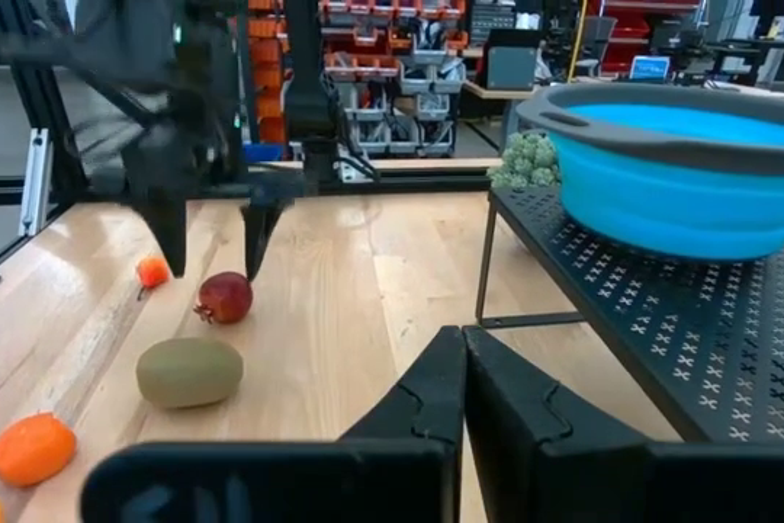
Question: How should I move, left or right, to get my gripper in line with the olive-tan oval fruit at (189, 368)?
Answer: I'd say left.

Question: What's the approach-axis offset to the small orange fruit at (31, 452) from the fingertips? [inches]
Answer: Roughly 4.9 in.

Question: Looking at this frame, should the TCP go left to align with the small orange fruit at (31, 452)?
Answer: yes

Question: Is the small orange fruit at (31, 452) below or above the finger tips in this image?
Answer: In the image, the small orange fruit at (31, 452) is below the finger tips.

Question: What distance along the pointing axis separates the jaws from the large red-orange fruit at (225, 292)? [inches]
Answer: Approx. 11.5 in.

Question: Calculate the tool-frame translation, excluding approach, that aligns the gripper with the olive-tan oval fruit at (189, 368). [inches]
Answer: It's 6.7 in left and 5.1 in down in the gripper's frame.

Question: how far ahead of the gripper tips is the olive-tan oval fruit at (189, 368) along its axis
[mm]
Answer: 186 mm or so.

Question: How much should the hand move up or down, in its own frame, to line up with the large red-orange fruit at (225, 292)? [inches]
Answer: It's 4.6 in down in the gripper's frame.

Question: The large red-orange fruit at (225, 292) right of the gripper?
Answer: no

